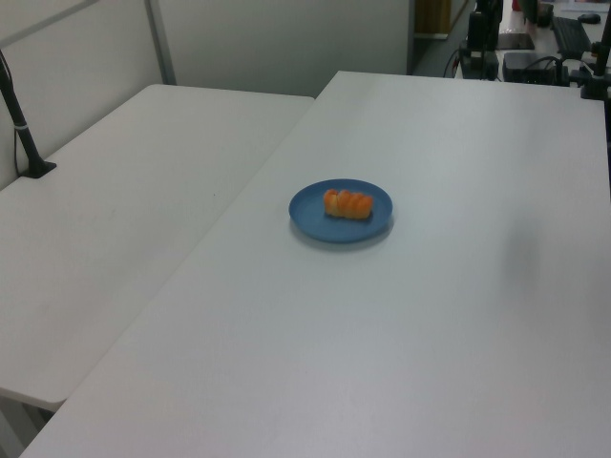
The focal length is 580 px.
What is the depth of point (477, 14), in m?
0.956
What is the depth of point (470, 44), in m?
0.982
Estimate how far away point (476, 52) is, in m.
1.002
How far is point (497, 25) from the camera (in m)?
1.052
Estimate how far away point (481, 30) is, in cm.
96.1
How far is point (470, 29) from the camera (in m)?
0.969
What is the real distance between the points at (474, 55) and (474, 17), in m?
0.070
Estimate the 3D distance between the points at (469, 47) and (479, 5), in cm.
6.9
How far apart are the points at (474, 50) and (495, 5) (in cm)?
9.3
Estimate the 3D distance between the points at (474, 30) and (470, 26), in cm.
1.0
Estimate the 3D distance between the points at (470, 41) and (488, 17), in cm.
5.1
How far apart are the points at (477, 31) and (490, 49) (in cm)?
13.6
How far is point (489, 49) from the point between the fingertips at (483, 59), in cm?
4.4
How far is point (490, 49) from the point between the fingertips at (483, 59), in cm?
4.4
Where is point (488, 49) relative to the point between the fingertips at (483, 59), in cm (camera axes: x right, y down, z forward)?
1.8, -2.8, 2.9
